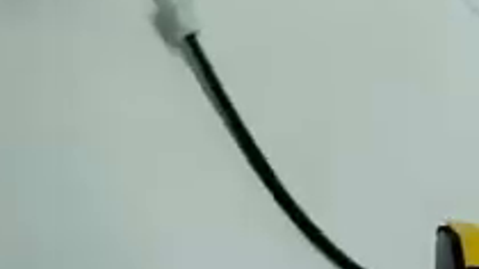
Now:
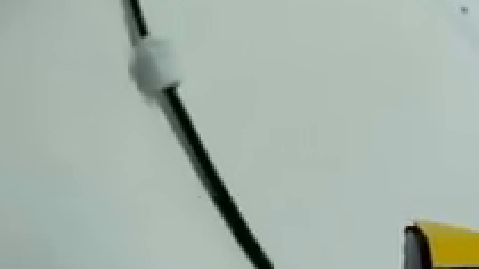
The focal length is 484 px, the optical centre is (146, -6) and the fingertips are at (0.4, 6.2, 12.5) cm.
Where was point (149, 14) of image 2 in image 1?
out of view
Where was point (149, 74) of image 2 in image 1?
[171, 24]
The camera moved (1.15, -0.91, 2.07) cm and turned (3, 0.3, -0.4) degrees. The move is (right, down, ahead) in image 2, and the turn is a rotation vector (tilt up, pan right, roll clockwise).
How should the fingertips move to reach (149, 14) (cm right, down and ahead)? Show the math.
Match in image 1: out of view, so can't triangulate
Depth by eye ≈ 32.4 cm
Right of the camera = (x − centre x) × depth / focal length = (149 − 146) × 32.4 / 484 = 0.2 cm
Down from the camera = (y − centre y) × depth / focal length = (14 − (-6)) × 32.4 / 484 = 1.3 cm
Offset = (right, down, depth) − fingertips = (0.2, 1.3, 32.4) − (0.4, 6.2, 12.5) = (-0.2, -4.9, 19.9) cm
Would closing now pinch that exact spot? no
